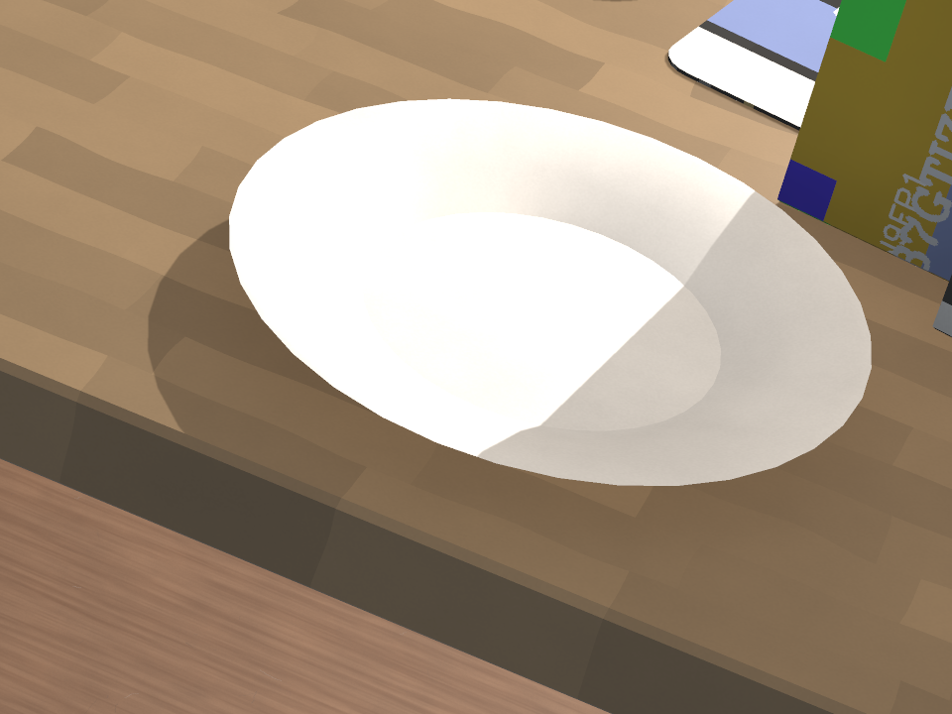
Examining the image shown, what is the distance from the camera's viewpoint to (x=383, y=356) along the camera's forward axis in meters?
0.735

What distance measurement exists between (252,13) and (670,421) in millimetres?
206

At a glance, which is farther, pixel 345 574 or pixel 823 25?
pixel 823 25

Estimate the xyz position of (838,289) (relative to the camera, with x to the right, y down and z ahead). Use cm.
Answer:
(9.4, -1.8, 78.8)

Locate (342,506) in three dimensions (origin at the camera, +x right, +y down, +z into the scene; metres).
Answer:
(-0.031, 0.034, 0.699)

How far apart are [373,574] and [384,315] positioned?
7.9cm

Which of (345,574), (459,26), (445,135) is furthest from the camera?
(459,26)

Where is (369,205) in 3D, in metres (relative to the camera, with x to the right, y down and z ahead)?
(-0.028, -0.039, 0.787)

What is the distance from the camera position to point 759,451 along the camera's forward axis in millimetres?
723

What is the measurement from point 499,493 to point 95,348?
0.339ft

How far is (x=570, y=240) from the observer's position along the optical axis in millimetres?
802

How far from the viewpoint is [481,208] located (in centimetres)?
80.5

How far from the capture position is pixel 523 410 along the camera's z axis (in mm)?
736

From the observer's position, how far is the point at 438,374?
29.14 inches

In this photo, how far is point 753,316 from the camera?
783mm

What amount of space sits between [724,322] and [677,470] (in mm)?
84

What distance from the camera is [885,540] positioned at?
73.1cm

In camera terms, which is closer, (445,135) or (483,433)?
(483,433)

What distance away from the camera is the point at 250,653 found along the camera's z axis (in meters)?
1.592

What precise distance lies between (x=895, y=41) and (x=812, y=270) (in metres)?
0.067

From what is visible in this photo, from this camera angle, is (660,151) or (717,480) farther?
(660,151)

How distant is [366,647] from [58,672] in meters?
0.170

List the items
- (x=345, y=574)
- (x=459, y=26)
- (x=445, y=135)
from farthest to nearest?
(x=459, y=26) > (x=445, y=135) > (x=345, y=574)
